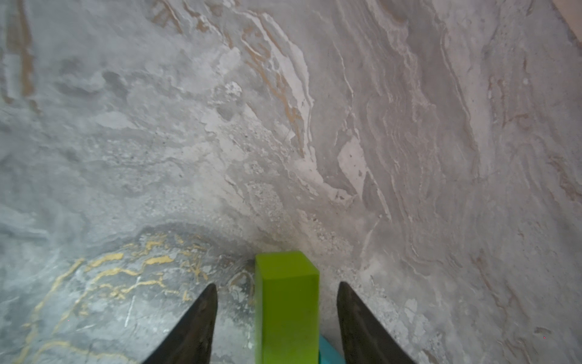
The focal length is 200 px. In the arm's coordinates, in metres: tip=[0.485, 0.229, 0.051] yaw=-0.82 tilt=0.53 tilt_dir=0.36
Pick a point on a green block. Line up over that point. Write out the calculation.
Green block: pixel (286, 299)
Going straight down, the gripper lands at: (280, 294)
Offset right in the picture ≈ 0.003 m
Offset up in the picture ≈ -0.003 m
Picture right, in the arm's axes = (cos(yaw), sin(yaw)) = (cos(-0.82), sin(-0.82)) = (0.682, -0.731)
Picture up, in the arm's axes = (-sin(yaw), cos(yaw)) = (0.731, 0.682)
Move = offset right × picture right + offset up × picture up = 0.003 × (0.682, -0.731) + (-0.003) × (0.731, 0.682) = (0.000, -0.004) m
Goal = tip + move = (0.485, 0.229) + (0.000, -0.004) = (0.485, 0.225) m
Length of the move = √(0.000² + (-0.004)²) = 0.004 m
Already lined up (within 0.02 m)? 0.004 < 0.02, so yes
